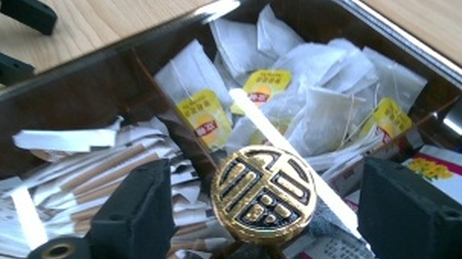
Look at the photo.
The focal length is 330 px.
If a sensor reports each object's distance from the lens in meters, which reading would be lower, the yellow tea packet at (200, 107) or the round gold knob?
[A] the round gold knob
[B] the yellow tea packet
A
Which of the yellow tea packet at (200, 107) or the round gold knob would a ball rolled straight from the camera at constant speed take longer to hit, if aimed at each in turn?
[A] the round gold knob
[B] the yellow tea packet
B
